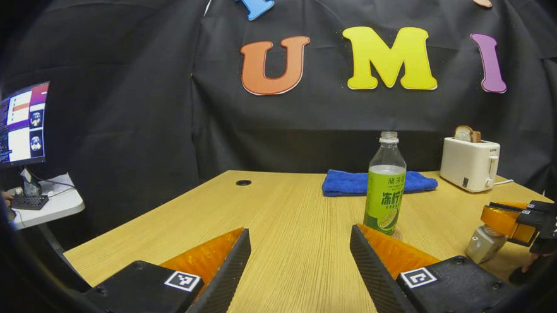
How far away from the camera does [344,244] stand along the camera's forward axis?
28.8 centimetres

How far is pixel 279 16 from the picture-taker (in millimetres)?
693

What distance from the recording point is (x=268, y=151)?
0.763 metres

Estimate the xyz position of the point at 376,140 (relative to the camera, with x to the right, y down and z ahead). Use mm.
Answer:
(320, -58, 607)

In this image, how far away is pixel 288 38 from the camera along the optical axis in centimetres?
68.5

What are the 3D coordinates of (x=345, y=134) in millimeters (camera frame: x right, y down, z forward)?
(220, -84, 640)

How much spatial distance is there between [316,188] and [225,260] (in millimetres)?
490

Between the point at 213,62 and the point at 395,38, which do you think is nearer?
the point at 395,38

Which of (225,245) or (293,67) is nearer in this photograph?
(225,245)

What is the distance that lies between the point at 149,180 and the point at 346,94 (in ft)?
2.700

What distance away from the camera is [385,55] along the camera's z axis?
1.794ft

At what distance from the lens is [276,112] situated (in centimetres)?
71.8

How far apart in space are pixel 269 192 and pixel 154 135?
1.743 feet

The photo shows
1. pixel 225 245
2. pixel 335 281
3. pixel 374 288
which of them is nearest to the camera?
pixel 374 288

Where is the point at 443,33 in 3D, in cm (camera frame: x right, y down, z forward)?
(61.7, -53.8, 43.0)

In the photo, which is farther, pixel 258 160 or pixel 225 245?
pixel 258 160

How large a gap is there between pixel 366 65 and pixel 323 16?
0.319 m

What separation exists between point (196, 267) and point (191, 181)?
31.64 inches

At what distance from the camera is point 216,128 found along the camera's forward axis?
2.727 feet

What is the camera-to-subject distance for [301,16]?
66.0cm

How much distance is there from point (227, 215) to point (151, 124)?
1.818 feet

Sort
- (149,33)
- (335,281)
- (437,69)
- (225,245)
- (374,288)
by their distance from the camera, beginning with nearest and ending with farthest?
(374,288) < (225,245) < (335,281) < (437,69) < (149,33)

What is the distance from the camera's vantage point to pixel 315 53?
2.144ft
